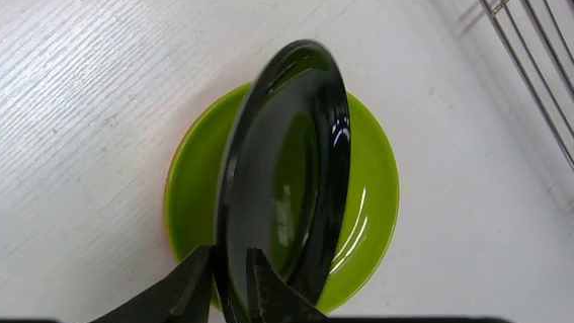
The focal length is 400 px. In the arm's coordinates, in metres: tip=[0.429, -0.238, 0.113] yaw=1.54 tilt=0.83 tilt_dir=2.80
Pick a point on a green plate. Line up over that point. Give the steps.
Green plate: pixel (192, 178)
Going straight down, the gripper lands at: (223, 253)
Error right in the image ≈ 0.002 m
Error up in the image ≈ 0.027 m
Image right, in the arm's axes = (cos(yaw), sin(yaw)) = (cos(1.54), sin(1.54)) = (0.031, 1.000)
Image up, in the arm's axes = (-sin(yaw), cos(yaw)) = (-1.000, 0.031)
Move = error right × image right + error up × image up = 0.002 × (0.031, 1.000) + 0.027 × (-1.000, 0.031) = (-0.027, 0.003) m
Target = tip + move = (0.429, -0.238) + (-0.027, 0.003) = (0.402, -0.235) m
Distance to move = √((-0.027)² + 0.003²) = 0.027 m
Lined up before moving (within 0.02 m)? 0.027 ≥ 0.02, so no
